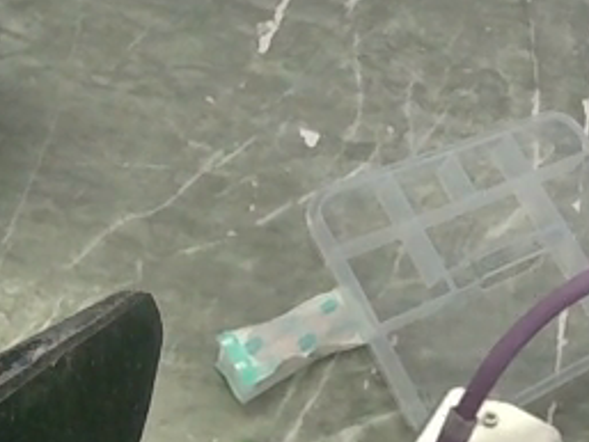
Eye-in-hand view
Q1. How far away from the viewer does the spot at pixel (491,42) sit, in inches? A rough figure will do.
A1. Approximately 24 in.

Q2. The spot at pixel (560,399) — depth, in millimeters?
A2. Approximately 507 mm.

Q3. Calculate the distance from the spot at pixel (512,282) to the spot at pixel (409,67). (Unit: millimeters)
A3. Approximately 160 mm.

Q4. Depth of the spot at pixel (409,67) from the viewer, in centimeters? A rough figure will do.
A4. Approximately 59 cm.

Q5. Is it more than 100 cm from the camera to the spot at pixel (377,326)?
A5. No.

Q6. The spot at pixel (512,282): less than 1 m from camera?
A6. Yes.

